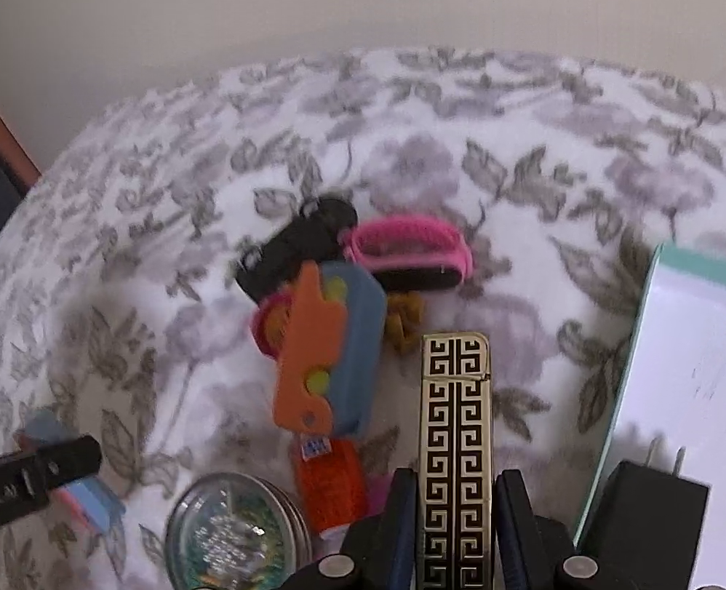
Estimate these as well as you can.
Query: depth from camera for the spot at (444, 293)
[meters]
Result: 0.22
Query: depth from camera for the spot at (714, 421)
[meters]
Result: 0.14
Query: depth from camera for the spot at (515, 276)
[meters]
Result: 0.21
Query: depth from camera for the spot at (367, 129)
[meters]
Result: 0.33
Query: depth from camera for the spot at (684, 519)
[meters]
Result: 0.11
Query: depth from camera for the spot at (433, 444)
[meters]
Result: 0.11
